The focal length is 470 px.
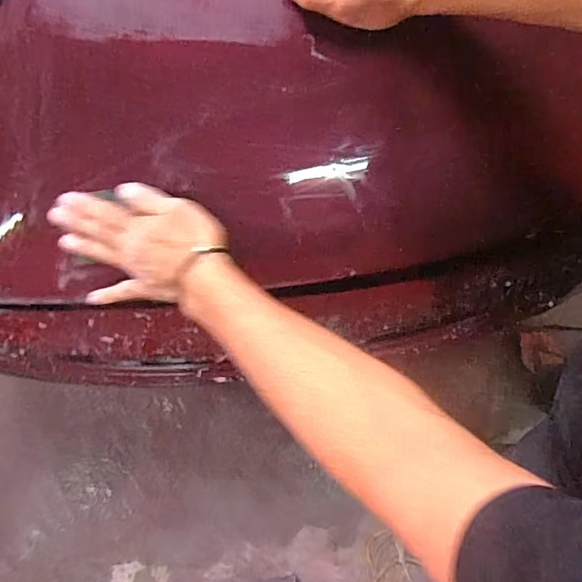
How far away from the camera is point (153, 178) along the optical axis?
0.48m

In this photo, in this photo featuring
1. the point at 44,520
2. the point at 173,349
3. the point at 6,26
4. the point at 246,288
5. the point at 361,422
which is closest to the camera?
the point at 361,422

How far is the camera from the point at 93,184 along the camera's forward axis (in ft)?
1.61

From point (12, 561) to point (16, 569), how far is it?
0.02 m

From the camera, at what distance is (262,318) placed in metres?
0.36

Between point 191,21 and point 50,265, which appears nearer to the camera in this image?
point 191,21

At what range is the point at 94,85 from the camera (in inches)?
18.13

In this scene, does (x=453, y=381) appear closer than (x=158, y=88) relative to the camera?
No

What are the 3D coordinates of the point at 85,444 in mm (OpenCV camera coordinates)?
(-521, 387, 1287)

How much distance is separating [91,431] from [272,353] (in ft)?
3.54

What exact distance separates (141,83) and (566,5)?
374 mm

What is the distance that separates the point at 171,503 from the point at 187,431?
178 millimetres

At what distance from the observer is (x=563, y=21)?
32.4 cm

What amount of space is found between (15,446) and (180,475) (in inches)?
16.35

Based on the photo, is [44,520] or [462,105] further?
[44,520]

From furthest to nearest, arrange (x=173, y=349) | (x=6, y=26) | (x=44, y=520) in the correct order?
(x=44, y=520) → (x=173, y=349) → (x=6, y=26)

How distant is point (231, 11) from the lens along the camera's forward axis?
17.46 inches

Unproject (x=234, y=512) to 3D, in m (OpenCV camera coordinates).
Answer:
(-0.140, 0.566, 1.288)

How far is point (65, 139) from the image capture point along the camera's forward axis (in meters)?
0.48

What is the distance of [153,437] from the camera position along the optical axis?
1.28 metres

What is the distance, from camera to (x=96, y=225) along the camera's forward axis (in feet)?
1.58

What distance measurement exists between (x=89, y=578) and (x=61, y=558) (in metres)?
0.08

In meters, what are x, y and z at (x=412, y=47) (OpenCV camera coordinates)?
(0.122, -0.245, 0.445)
